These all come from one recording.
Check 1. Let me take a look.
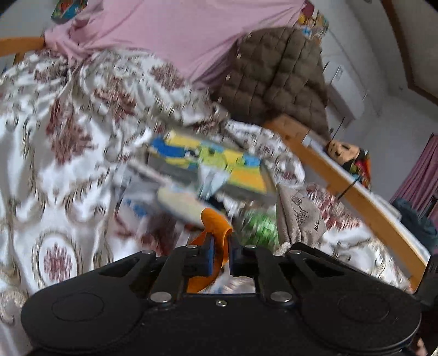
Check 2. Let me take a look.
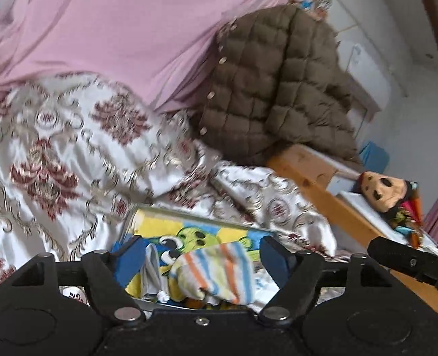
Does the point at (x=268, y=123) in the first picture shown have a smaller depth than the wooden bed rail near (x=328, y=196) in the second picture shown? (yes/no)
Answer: No
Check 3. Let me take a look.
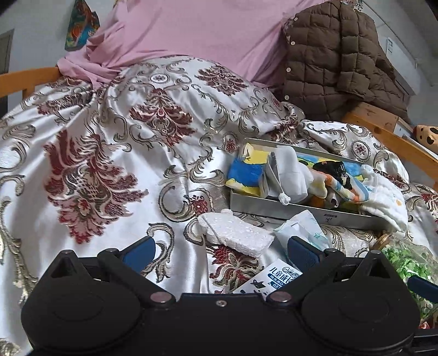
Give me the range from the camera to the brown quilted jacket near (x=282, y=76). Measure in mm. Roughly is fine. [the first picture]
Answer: ~843 mm
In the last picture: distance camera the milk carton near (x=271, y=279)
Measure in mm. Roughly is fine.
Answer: ~184 mm
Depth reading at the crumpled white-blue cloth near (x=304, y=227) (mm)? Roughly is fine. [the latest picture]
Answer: ~240 mm
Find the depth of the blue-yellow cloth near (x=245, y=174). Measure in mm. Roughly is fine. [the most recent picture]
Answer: ~378 mm
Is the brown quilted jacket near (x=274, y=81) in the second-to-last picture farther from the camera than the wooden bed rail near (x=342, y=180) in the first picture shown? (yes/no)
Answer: Yes
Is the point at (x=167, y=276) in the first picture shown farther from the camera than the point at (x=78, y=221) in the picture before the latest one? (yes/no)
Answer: No
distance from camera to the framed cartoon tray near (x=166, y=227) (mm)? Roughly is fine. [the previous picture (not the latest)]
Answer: ~562 mm
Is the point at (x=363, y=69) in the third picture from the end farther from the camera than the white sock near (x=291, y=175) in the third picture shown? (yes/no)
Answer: Yes
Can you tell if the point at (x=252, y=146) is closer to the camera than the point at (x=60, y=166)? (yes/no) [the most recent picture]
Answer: No
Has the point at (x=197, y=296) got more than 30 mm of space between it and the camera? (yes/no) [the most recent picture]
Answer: Yes
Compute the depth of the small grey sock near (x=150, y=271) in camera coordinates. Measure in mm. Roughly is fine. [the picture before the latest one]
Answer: ~373 mm
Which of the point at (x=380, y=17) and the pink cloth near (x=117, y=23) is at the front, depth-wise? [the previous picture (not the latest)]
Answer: The pink cloth near (x=117, y=23)
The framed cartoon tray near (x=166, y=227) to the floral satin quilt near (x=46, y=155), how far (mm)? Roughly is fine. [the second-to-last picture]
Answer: ~311 mm
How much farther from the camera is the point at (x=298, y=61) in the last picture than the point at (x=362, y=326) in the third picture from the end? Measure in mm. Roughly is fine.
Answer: 689 mm
